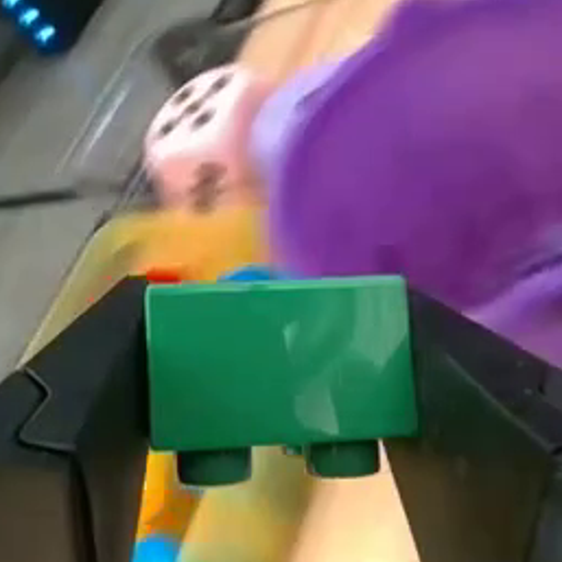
| the green brick at column 278, row 355 - width | 0.7 in |
| length estimate for the green brick at column 278, row 355 | 1.2 in |
| distance camera to the green brick at column 278, row 355 | 3.3 in |
